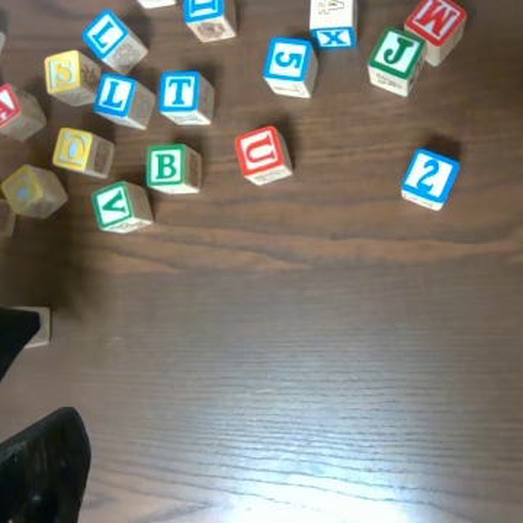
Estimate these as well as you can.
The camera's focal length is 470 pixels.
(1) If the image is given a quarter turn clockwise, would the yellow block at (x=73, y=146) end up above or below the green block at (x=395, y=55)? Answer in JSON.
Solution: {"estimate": "above"}
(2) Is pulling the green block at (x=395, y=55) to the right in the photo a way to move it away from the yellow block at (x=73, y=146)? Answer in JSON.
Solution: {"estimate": "yes"}
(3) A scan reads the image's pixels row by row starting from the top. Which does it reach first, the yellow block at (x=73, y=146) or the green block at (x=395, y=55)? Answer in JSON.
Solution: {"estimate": "the green block"}
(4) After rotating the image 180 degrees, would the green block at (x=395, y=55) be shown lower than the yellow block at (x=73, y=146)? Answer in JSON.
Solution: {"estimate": "yes"}
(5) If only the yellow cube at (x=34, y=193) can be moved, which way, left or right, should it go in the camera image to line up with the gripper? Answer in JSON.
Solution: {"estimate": "right"}
